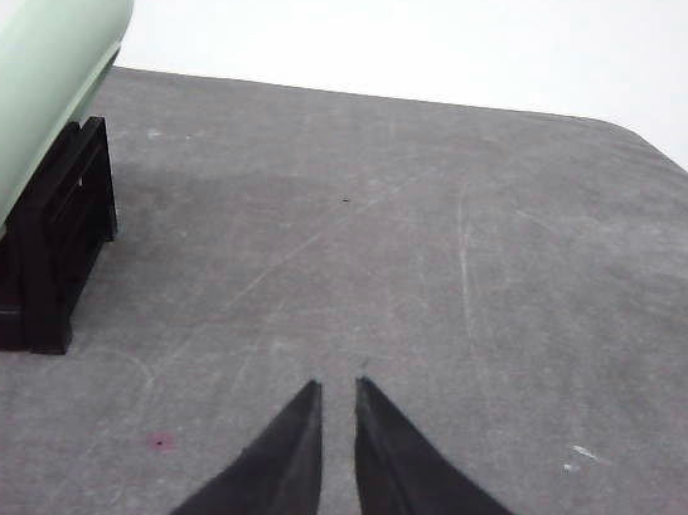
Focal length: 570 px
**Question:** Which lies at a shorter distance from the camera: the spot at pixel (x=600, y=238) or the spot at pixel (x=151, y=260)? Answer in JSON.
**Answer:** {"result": "spot at pixel (x=151, y=260)"}

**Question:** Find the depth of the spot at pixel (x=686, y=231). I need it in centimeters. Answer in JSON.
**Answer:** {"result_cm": 49.8}

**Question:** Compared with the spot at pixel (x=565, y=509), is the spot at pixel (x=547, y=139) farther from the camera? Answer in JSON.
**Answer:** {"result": true}

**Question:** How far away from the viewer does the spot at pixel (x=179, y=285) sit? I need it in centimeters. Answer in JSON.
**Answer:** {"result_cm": 33.9}

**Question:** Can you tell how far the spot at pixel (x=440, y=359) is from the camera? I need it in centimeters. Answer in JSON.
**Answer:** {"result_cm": 31.5}

